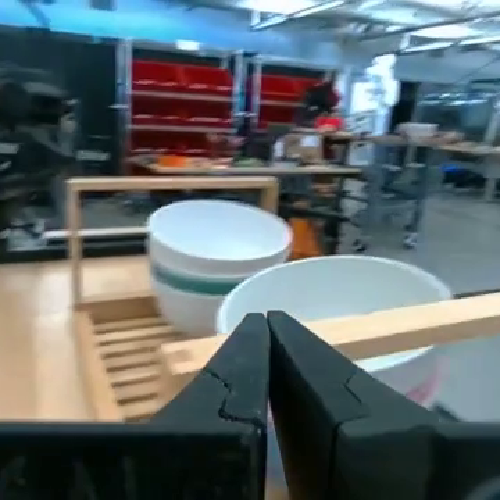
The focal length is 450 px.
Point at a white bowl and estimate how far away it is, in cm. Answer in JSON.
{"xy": [214, 236], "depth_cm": 51.0}
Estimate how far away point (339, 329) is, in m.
0.175
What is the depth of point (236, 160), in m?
3.331
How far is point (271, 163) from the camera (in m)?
3.310
